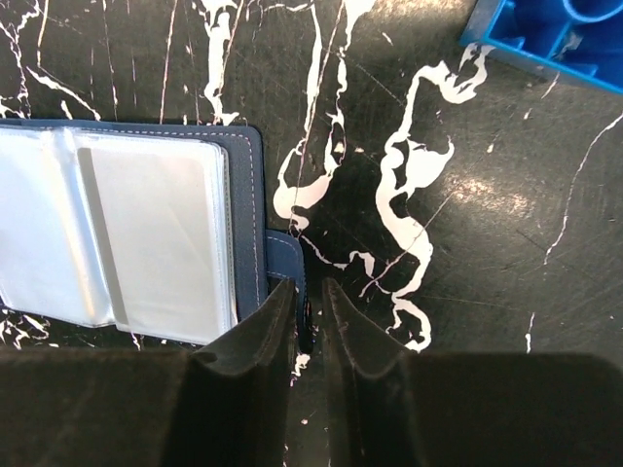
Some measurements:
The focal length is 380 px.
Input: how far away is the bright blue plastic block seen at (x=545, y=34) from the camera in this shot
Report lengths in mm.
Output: approx. 82 mm
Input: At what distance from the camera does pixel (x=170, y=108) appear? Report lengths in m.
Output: approx. 0.144 m
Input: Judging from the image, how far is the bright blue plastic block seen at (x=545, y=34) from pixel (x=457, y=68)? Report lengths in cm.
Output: approx. 3.9 cm
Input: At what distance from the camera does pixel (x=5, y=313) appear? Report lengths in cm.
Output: approx. 21.8 cm
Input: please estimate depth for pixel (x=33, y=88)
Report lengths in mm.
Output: approx. 153 mm
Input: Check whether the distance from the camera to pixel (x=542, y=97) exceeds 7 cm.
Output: yes
